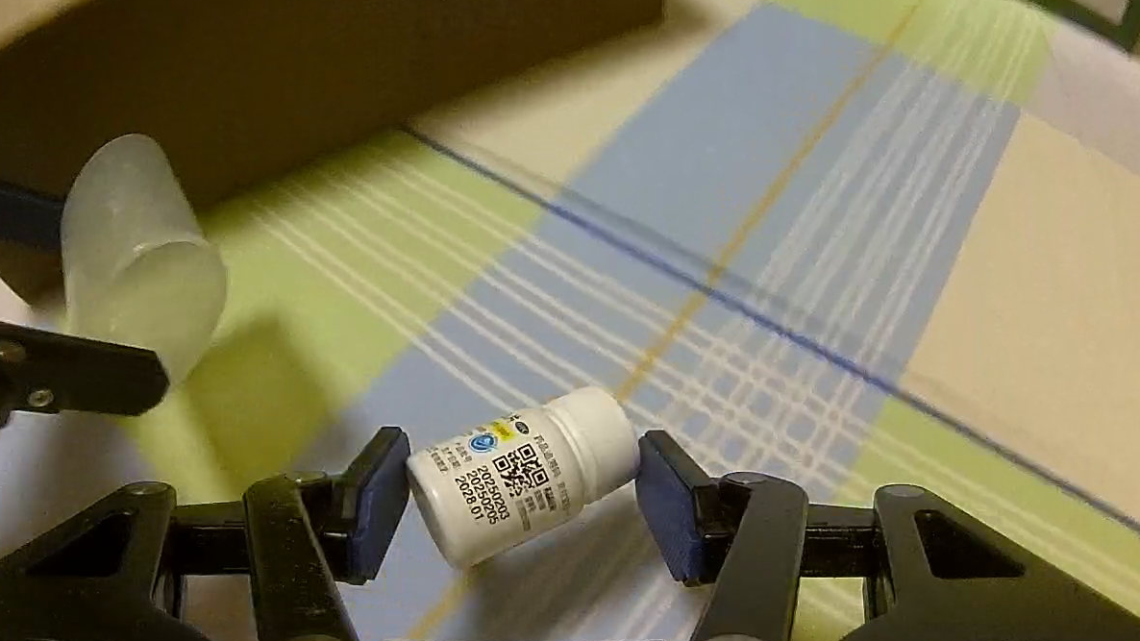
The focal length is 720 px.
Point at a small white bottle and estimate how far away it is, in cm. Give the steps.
Pixel: (522, 474)
Edge pixels: (423, 518), (630, 424)
Apparent size = sqrt((630 - 423)**2 + (518 - 424)**2) = 227 px
True size ~ 4.3 cm
Depth = focal length * true size / apparent size = 720 * 4.3 / 227 = 13.6 cm
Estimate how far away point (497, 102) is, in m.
0.313
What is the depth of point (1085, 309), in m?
0.210
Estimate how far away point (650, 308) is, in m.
0.241
